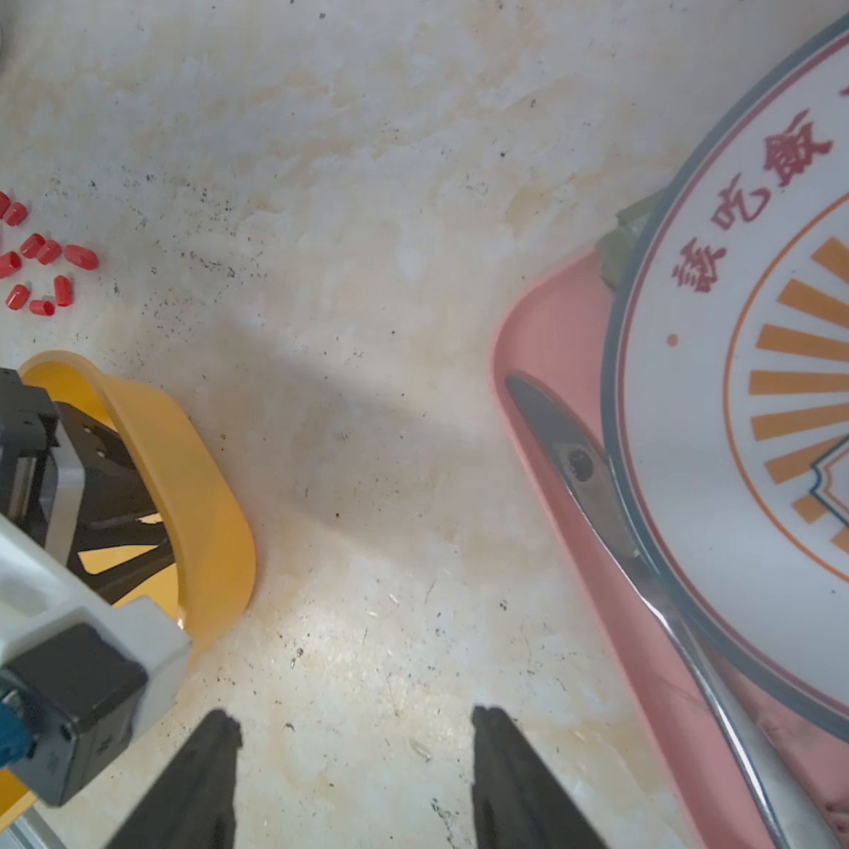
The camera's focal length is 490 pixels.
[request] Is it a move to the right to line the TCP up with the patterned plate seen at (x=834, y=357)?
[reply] Yes.
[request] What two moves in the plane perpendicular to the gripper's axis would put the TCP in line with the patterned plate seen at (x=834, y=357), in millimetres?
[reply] Right by 145 mm / up by 42 mm.
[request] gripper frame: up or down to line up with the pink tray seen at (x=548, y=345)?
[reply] Up.
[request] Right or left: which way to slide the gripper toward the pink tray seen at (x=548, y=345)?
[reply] Right.
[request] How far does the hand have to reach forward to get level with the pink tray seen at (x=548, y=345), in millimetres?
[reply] 130 mm.
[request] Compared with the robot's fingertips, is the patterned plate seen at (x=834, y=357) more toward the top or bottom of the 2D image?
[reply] Top.
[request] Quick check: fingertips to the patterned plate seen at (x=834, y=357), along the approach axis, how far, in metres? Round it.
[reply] 0.08 m.
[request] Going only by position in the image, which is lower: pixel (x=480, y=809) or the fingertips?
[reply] Pixel (x=480, y=809).
